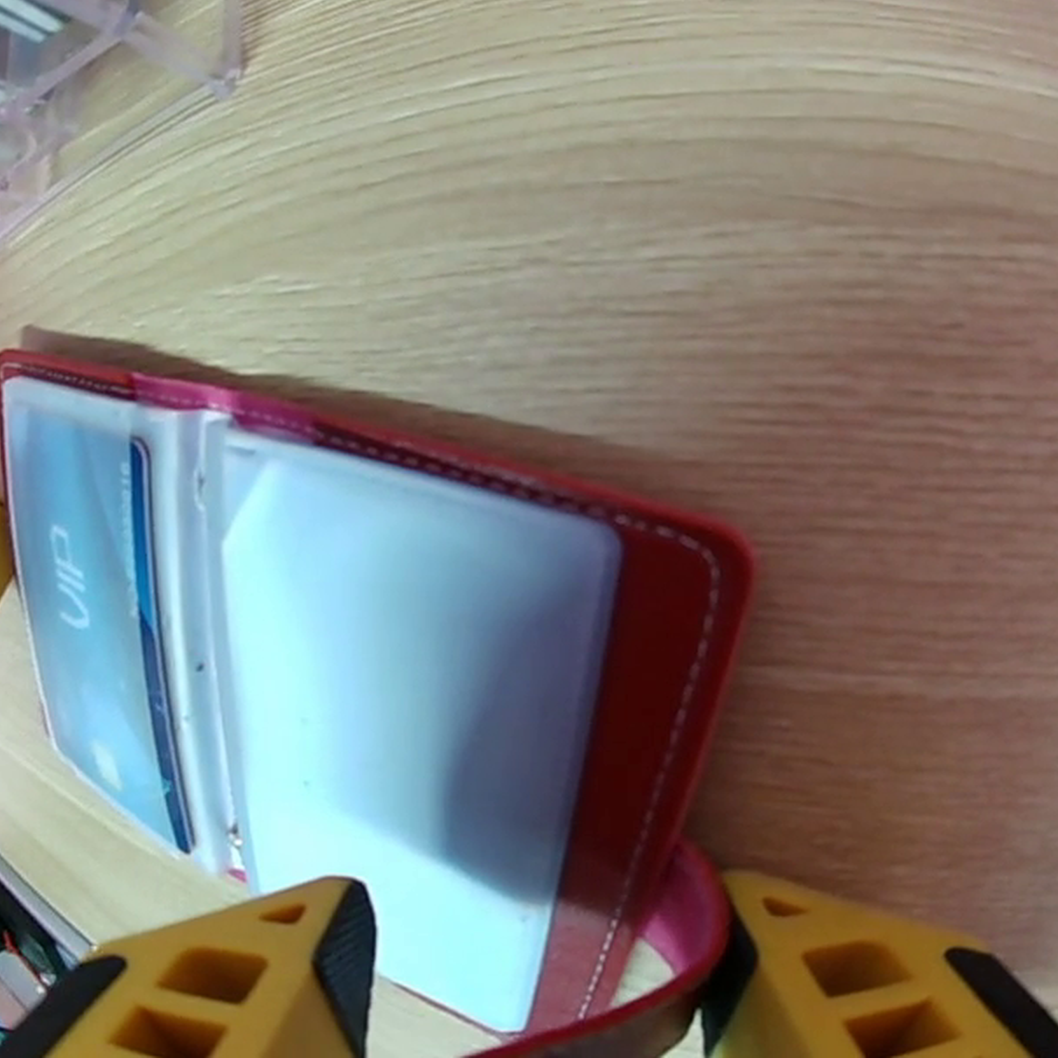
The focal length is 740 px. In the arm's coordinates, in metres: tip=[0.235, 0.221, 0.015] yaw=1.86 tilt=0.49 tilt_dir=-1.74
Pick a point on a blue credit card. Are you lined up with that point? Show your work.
Blue credit card: at (81, 490)
Spot straight below the gripper: (546, 904)
Gap right in the picture ≈ -0.090 m
Gap up in the picture ≈ 0.051 m
Picture right, in the arm's axes = (cos(yaw), sin(yaw)) = (cos(1.86), sin(1.86)) = (-0.285, 0.958)
Picture up, in the arm's axes = (-sin(yaw), cos(yaw)) = (-0.958, -0.285)
Move = gap right * picture right + gap up * picture up = -0.090 * (-0.285, 0.958) + 0.051 * (-0.958, -0.285) = (-0.023, -0.101) m
Target = tip + move = (0.235, 0.221) + (-0.023, -0.101) = (0.212, 0.120) m
Distance to move = sqrt((-0.023)^2 + (-0.101)^2) = 0.104 m
Lined up (within 0.02 m)? 0.104 >= 0.02, so no
